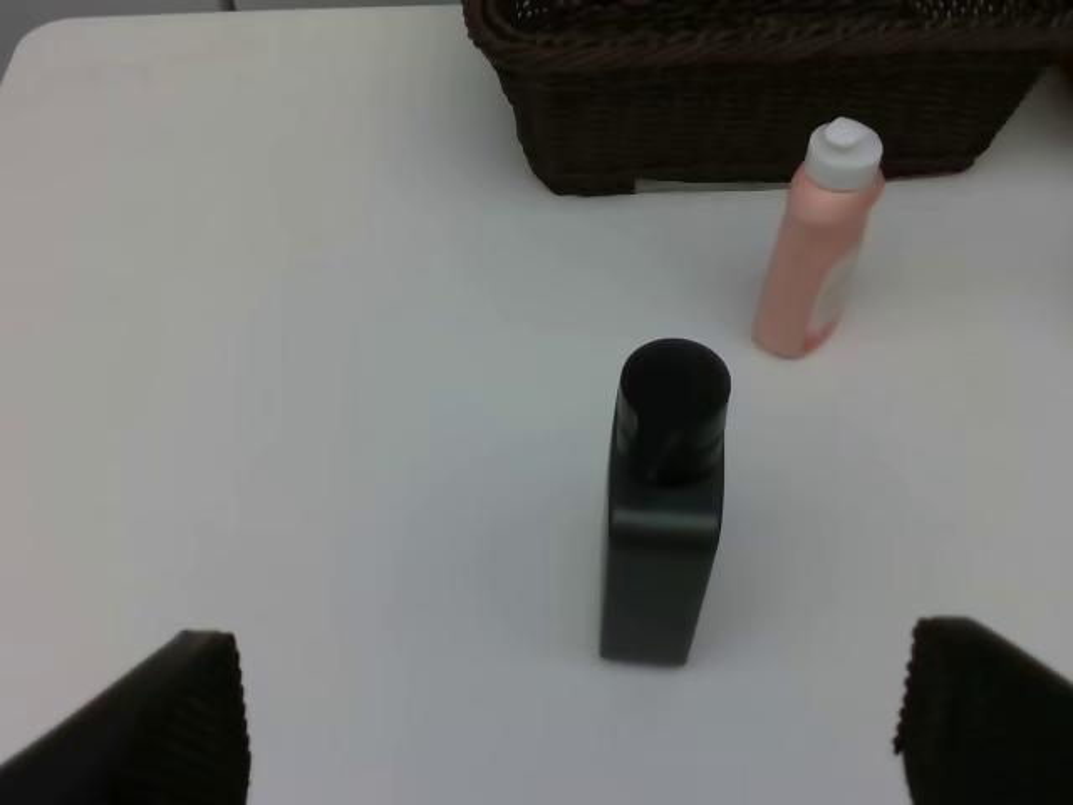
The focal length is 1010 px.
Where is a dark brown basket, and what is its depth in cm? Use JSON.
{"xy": [755, 118], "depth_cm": 48.9}
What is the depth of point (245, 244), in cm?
51.4
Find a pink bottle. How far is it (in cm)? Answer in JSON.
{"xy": [817, 244], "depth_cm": 40.3}
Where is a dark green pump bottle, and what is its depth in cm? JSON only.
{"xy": [669, 522], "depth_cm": 29.3}
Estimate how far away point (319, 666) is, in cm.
37.7
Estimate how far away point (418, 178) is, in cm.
54.7
